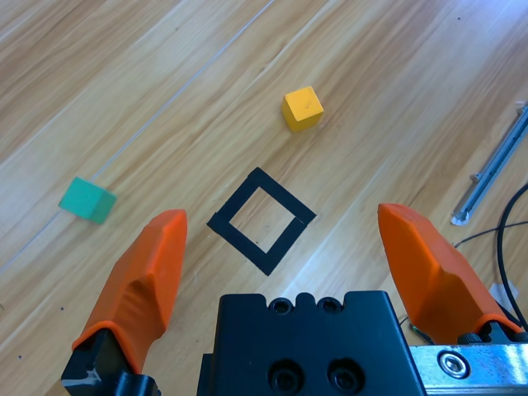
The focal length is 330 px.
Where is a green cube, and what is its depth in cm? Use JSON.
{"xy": [87, 200], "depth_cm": 37.7}
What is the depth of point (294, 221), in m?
0.426
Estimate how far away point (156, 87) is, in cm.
45.5
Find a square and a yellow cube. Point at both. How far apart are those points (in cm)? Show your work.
Square: at (245, 245), depth ≈ 41.6 cm
Yellow cube: at (302, 108), depth ≈ 41.9 cm
Difference in the image plane ≈ 19.1 cm
Depth difference = 41.9 − 41.6 = 0.3 cm
Straight-line distance = √(difference in the image plane² + depth difference²) = √(19.1² + 0.3²) = 19.1 cm
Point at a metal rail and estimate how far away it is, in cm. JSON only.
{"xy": [494, 169], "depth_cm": 44.3}
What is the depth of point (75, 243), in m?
0.406
